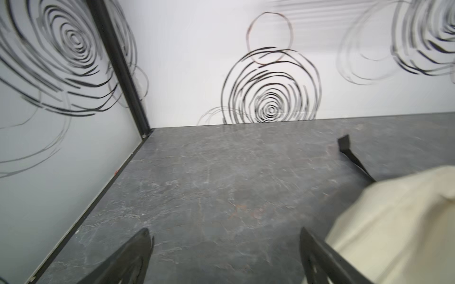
What's the distance between the gripper's fingertips and the black strap seen at (354, 159)?
(a) 60 cm
(b) 36 cm
(b) 36 cm
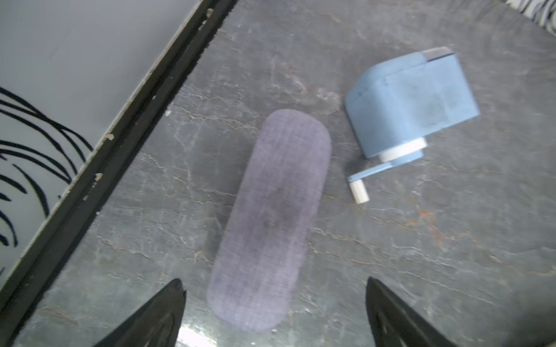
What's the distance between the gripper's fingertips and the sharpener seen at (412, 99)?
(a) 34 cm
(b) 16 cm
(b) 16 cm
